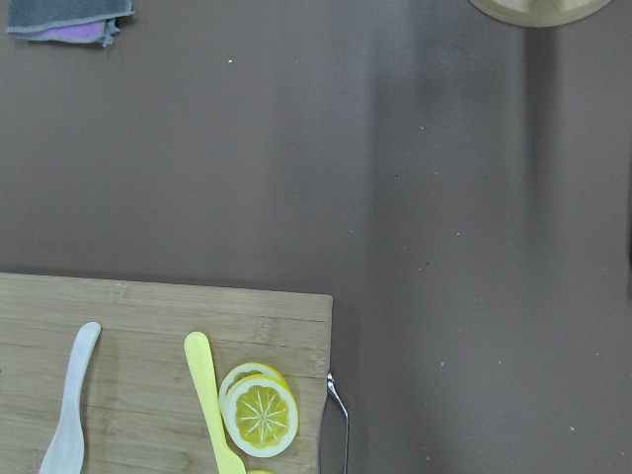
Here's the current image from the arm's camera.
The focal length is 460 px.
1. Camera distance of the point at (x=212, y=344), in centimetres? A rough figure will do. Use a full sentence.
The point at (x=212, y=344) has a depth from the camera of 38 centimetres.
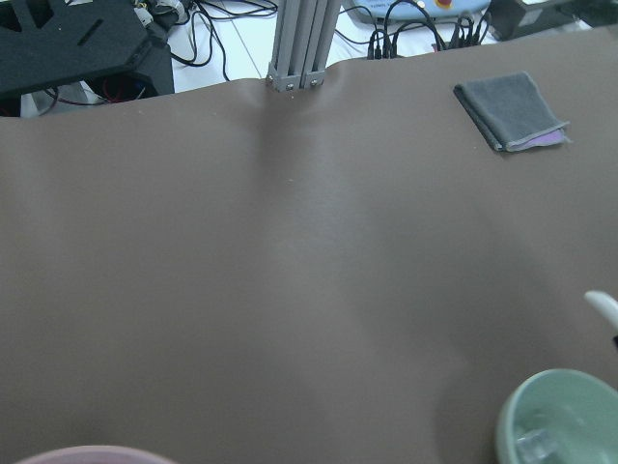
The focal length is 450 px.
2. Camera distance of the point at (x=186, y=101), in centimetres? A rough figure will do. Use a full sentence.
The point at (x=186, y=101) has a depth from the camera of 53 centimetres.
